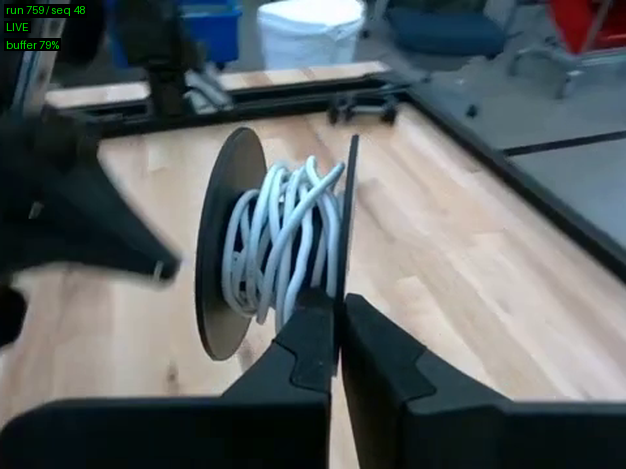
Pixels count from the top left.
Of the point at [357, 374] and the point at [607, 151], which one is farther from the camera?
the point at [607, 151]
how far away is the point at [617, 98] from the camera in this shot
268.6 cm
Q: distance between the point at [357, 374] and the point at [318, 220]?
5.0 cm
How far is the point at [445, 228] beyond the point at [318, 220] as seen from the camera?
33.0 cm
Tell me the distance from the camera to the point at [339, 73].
74.9 cm
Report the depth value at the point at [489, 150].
55.3 cm
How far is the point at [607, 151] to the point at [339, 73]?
203.6 cm
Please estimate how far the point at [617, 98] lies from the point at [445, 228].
296.3 cm
